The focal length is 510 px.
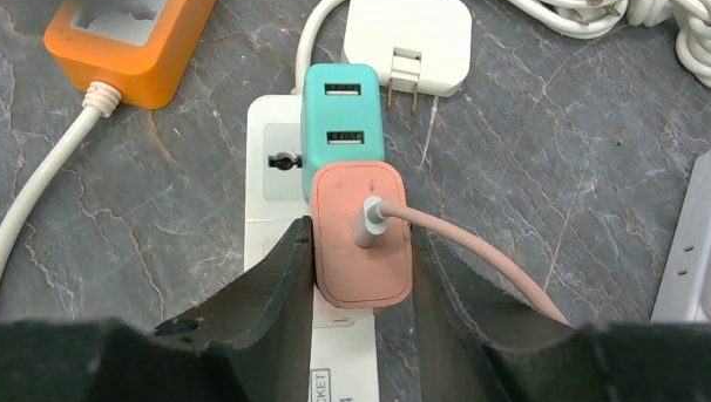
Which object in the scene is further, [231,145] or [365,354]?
[231,145]

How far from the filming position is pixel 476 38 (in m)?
0.275

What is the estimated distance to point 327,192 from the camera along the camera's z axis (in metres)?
0.144

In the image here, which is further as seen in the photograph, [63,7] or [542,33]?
[542,33]

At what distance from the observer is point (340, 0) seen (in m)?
0.263

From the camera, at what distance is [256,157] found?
0.679 feet

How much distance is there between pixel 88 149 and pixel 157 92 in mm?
41

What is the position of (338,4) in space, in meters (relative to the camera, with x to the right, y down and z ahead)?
(-0.009, -0.106, 0.268)

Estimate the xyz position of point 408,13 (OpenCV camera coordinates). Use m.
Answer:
(0.028, -0.097, 0.255)

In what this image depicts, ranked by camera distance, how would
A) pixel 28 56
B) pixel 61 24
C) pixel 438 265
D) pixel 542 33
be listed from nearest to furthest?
1. pixel 438 265
2. pixel 61 24
3. pixel 28 56
4. pixel 542 33

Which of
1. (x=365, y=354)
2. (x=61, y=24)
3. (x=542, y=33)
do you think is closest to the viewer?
(x=365, y=354)

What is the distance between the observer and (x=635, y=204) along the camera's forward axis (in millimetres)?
256

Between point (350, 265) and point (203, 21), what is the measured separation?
0.172 meters

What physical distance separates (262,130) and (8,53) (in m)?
0.135

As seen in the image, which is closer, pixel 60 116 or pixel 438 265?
pixel 438 265

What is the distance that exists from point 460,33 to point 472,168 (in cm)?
7.0

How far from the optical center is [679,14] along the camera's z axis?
284mm

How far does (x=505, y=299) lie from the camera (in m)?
0.088

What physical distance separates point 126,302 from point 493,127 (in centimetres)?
19.0

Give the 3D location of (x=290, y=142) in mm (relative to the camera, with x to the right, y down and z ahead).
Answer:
(-27, -25, 210)

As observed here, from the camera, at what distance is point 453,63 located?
250 mm

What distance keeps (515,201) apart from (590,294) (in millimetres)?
56

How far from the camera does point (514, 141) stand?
0.259 metres
